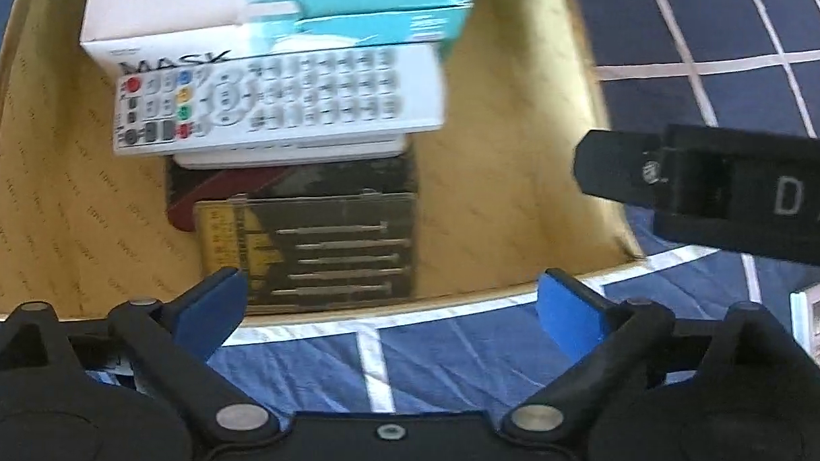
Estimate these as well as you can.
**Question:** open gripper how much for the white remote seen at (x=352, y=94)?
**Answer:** Somewhere near 4.6 centimeters.

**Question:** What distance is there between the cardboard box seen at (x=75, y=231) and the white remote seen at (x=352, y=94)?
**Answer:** I get 20.4 centimeters.

